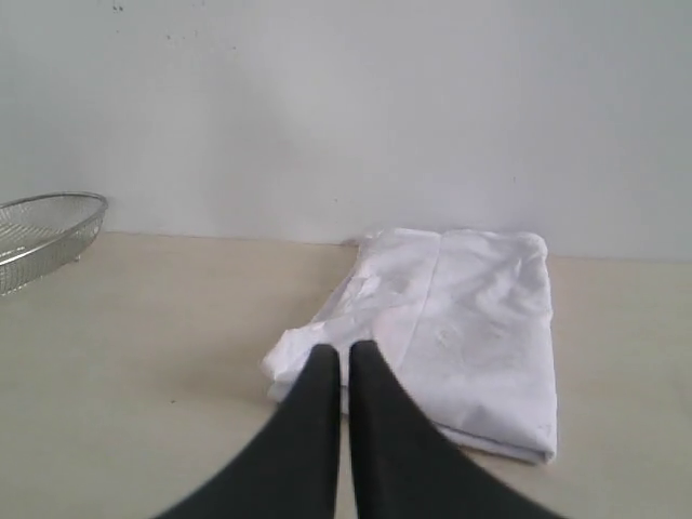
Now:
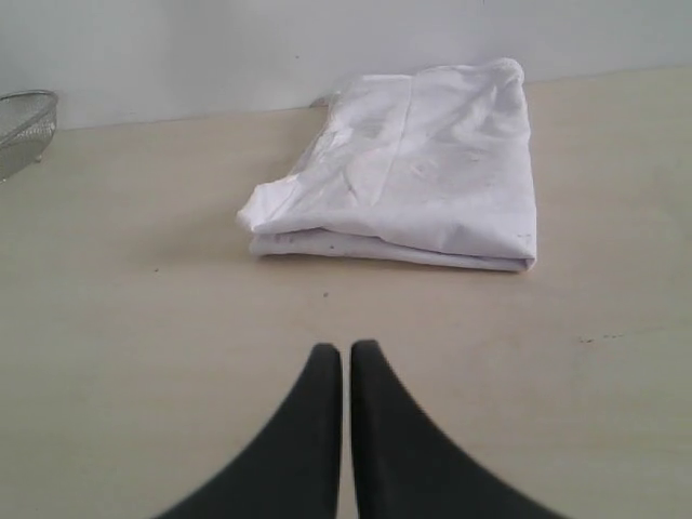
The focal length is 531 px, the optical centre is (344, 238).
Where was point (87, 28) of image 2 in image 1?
[149, 151]
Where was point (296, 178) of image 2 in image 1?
[322, 327]
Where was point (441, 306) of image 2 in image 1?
hidden
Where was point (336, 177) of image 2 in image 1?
[362, 332]
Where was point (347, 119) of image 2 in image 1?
[376, 267]
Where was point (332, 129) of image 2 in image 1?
[361, 275]
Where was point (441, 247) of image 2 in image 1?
[461, 425]
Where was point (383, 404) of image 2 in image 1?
on the gripper
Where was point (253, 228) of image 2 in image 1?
[276, 377]
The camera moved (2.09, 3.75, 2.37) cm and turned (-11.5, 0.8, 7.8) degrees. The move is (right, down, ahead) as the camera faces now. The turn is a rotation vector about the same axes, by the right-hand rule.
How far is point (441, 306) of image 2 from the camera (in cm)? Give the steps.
In image 1: hidden, so can't triangulate
Depth by eye ≈ 36.9 cm
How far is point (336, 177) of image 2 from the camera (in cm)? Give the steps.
In image 1: (362, 332)
Lens distortion: small
With the camera's turn undone = (362, 332) rotated by (11.5, -0.8, -7.8) degrees = (360, 222)
Parallax in y = 222 - 177 = 45 px
Pixels from centre = 222 - 238 = -16 px
Depth = (focal length × move down - pixels from centre × move ahead) / parallax = (531 × 3.75 - (-16) × 2.37) / 45 = (1991.25 - (-37.92)) / 45 = 2029.17 / 45 = 45.1 cm
